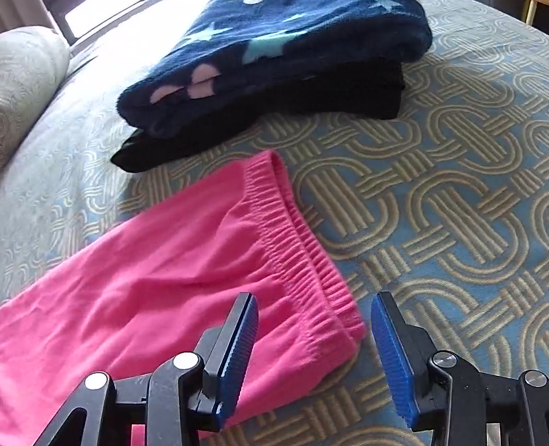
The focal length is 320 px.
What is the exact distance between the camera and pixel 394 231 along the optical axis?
19.1 cm

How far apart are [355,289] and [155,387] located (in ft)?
0.441

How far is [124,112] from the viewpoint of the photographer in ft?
0.874

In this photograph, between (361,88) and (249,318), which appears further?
(361,88)

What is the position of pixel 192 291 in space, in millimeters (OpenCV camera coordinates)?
(-53, 43, 193)

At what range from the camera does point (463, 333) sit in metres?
0.142

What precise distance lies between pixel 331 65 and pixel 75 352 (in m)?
0.317

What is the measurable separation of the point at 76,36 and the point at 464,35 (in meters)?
2.449

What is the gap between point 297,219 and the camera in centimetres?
19.3

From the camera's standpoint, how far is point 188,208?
22.6 centimetres

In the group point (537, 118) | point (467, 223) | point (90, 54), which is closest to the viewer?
point (467, 223)

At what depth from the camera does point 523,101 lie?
21.7 centimetres

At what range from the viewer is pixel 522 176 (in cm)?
17.9

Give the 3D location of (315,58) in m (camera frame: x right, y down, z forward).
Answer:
(0.029, -0.129, 0.223)

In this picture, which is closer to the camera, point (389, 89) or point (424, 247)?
point (424, 247)

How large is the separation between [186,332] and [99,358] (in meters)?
0.088

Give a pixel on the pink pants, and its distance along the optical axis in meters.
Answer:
[149, 299], 0.201 meters

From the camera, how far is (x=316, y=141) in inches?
10.14
